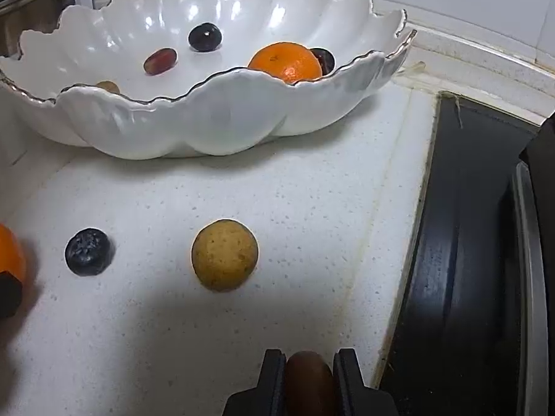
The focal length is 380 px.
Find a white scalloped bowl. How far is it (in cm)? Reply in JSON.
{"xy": [205, 89], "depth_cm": 12.6}
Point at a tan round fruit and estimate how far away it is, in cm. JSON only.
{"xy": [225, 255], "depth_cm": 13.8}
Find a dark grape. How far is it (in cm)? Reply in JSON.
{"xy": [203, 36], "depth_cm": 28.4}
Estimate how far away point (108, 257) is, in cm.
15.6
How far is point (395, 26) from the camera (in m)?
0.225
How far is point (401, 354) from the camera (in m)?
0.135
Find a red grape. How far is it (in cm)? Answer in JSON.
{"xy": [160, 61], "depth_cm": 25.6}
